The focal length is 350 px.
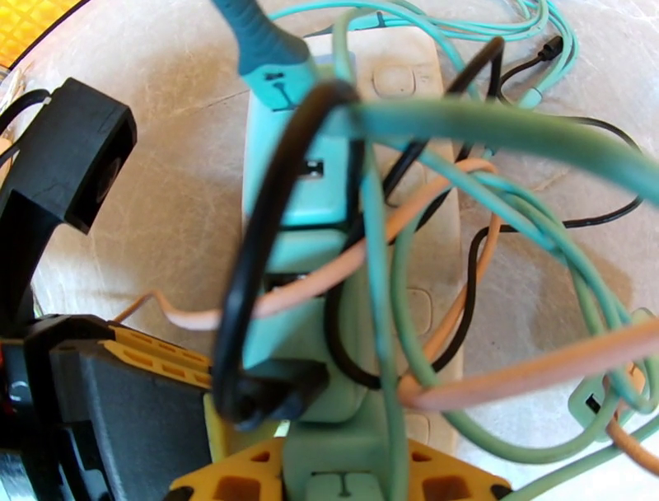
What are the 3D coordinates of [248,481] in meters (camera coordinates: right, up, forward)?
(-0.020, -0.047, 0.065)

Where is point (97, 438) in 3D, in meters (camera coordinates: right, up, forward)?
(-0.063, -0.044, 0.064)

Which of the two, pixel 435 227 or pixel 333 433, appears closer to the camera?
pixel 333 433

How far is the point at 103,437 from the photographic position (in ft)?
0.21

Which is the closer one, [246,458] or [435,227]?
[246,458]

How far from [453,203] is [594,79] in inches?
5.03

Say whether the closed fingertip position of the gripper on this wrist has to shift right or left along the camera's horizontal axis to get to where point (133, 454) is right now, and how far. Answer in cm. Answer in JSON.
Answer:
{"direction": "left", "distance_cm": 5.5}

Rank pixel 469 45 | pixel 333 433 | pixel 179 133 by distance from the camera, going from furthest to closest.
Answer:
pixel 179 133
pixel 469 45
pixel 333 433

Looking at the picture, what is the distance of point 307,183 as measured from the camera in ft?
0.24

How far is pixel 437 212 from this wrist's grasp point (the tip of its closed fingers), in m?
0.08

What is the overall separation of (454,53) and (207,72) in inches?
5.29

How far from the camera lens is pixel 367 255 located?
7.0cm

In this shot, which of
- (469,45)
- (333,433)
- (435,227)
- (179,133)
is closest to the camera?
(333,433)

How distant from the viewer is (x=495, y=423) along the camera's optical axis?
0.13 m

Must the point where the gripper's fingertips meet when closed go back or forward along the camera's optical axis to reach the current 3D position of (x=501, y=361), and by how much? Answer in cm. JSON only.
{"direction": "forward", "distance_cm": 4.0}

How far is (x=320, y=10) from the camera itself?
153 mm

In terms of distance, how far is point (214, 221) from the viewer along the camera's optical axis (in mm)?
157

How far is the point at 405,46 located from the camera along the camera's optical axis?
0.11 meters

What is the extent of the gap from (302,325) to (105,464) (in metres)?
0.07

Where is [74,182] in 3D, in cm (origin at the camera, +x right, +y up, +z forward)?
(-7.6, 2.5, 7.4)

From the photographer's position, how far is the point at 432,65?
0.11 m

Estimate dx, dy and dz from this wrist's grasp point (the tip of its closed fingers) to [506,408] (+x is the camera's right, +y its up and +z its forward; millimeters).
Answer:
(70, -11, 38)

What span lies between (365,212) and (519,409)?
0.12m

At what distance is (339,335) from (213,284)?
105 mm

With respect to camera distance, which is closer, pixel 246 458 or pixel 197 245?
pixel 246 458

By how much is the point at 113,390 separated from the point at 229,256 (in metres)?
0.10

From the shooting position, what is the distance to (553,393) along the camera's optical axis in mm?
123
